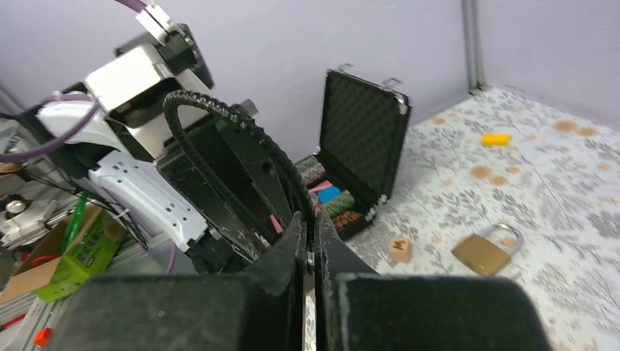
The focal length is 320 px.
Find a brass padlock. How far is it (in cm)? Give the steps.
Pixel: (481, 255)
Edges: (479, 234), (504, 265)
Size in the image = √((504 - 479)² + (265 - 234)²) = 40 px
Real size ≈ 5.8 cm
Depth = focal length · real size / size in the image = 320 · 5.8 / 40 = 46.4 cm
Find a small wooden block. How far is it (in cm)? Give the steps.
Pixel: (401, 243)
Edges: (400, 238), (400, 262)
Size in the image = 262 - 238 = 24 px
Real size ≈ 4.0 cm
Depth = focal length · real size / size in the image = 320 · 4.0 / 24 = 53.3 cm
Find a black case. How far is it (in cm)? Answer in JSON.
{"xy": [367, 110], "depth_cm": 62.2}
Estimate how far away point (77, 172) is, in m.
0.480
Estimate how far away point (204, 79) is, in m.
0.273
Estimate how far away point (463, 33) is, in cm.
82.3
